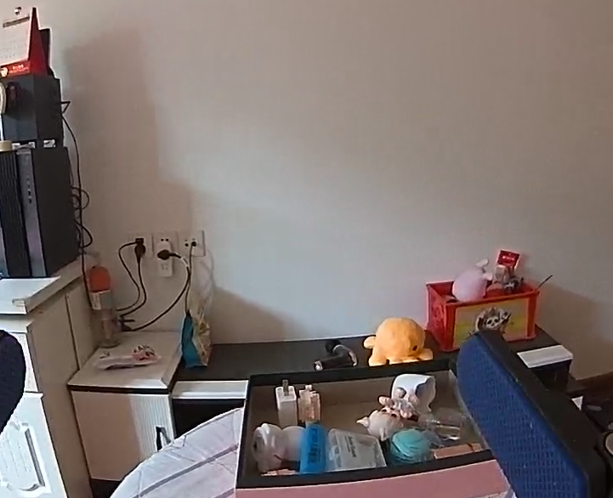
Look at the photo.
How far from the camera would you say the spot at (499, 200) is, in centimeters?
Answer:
The camera is 173.6cm from the spot at (499, 200).
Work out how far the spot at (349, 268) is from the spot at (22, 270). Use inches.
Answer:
Looks like 40.5in.
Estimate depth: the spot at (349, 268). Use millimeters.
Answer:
About 1742mm.
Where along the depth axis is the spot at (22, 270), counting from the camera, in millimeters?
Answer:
The camera is 1342mm from the spot at (22, 270).
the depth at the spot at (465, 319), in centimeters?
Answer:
157.4cm or so.
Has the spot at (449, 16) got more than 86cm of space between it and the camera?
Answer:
yep
